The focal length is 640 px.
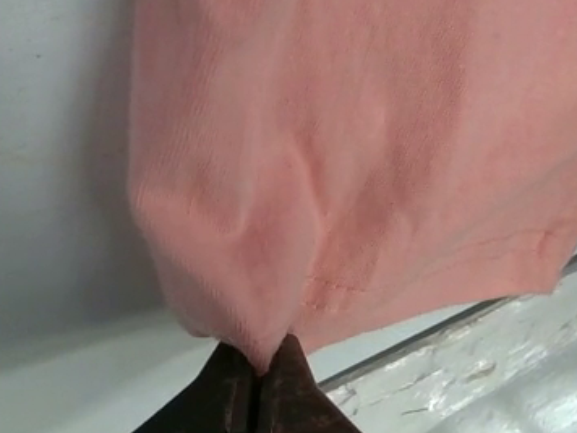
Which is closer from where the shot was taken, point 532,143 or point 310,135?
point 310,135

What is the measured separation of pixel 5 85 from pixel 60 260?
0.126 feet

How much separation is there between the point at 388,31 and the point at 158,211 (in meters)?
0.051

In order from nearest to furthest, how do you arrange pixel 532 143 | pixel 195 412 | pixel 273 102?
pixel 195 412 → pixel 273 102 → pixel 532 143

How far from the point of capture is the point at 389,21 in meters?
0.112

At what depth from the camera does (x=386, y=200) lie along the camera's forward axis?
133 mm

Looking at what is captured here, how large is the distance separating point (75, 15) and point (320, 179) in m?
0.053

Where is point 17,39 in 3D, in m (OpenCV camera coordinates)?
(-0.038, -0.025, 0.090)

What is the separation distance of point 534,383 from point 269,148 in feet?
0.939

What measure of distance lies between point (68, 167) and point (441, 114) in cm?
7.0

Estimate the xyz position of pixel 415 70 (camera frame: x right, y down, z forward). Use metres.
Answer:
(0.023, -0.027, 0.119)

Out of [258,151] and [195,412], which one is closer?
[195,412]

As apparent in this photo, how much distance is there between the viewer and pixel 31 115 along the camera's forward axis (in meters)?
0.099

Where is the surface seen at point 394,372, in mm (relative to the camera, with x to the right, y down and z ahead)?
(40, 58, 233)

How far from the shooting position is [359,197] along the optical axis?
5.18 inches

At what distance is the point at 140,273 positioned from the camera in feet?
0.438

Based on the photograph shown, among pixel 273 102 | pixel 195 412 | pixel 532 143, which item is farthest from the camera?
pixel 532 143

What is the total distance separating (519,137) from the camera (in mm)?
142

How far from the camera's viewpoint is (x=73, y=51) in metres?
0.096

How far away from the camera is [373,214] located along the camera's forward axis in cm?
13.5

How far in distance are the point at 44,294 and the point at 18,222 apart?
0.020 meters

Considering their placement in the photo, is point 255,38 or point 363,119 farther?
point 363,119

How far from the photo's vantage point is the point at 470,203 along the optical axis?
0.145 meters
